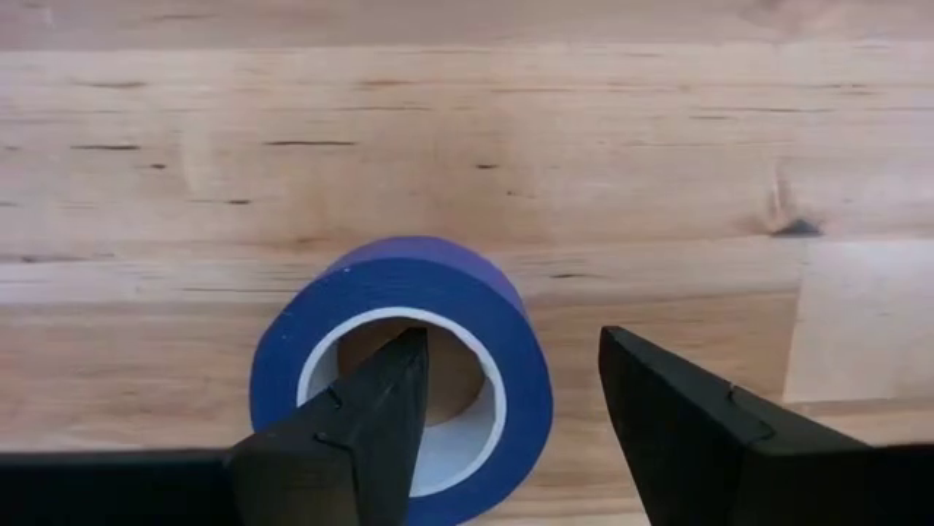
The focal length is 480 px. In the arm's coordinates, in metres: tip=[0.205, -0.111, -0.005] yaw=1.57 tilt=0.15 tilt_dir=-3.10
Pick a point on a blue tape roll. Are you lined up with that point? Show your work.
Blue tape roll: at (505, 345)
Where the gripper would land: (522, 346)
Offset right in the picture ≈ -0.005 m
Offset up in the picture ≈ 0.005 m
Picture right, in the arm's axes = (cos(yaw), sin(yaw)) = (cos(1.57), sin(1.57)) = (0.001, 1.000)
Picture up, in the arm's axes = (-sin(yaw), cos(yaw)) = (-1.000, 0.001)
Move = offset right × picture right + offset up × picture up = -0.005 × (0.001, 1.000) + 0.005 × (-1.000, 0.001) = (-0.005, -0.005) m
Goal = tip + move = (0.205, -0.111) + (-0.005, -0.005) = (0.200, -0.116) m
Distance to move = √((-0.005)² + (-0.005)²) = 0.007 m
Lined up (within 0.02 m)? 0.007 < 0.02, so yes
